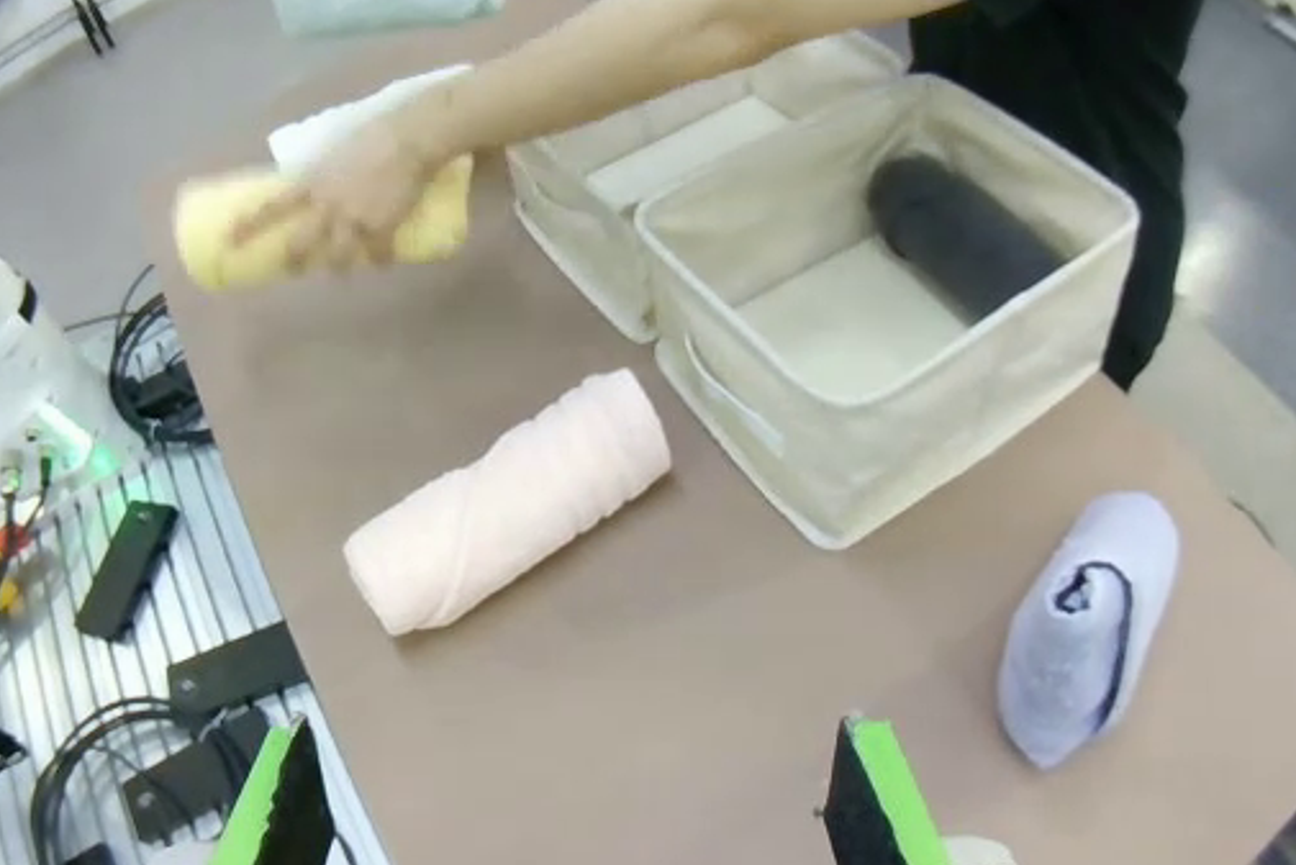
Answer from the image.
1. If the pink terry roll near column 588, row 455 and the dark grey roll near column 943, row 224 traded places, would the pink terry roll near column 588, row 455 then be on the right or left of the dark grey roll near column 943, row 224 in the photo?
right
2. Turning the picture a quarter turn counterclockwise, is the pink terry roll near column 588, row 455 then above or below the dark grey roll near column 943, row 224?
below
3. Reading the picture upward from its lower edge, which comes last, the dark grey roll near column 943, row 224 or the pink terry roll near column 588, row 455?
the dark grey roll
